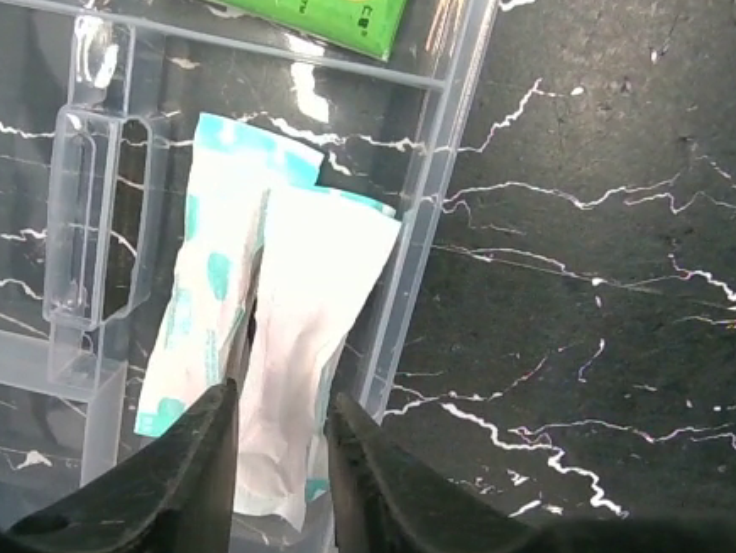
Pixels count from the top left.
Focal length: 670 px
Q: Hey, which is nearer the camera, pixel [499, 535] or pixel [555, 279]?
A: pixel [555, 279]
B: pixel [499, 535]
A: B
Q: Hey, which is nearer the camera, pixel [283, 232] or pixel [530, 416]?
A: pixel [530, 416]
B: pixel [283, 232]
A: B
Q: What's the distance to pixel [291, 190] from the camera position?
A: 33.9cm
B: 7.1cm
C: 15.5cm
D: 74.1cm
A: C
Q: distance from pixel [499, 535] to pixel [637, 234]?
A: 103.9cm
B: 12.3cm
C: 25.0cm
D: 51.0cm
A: B
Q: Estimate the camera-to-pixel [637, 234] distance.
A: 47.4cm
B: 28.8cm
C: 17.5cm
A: C
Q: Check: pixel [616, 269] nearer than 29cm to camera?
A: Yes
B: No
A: A
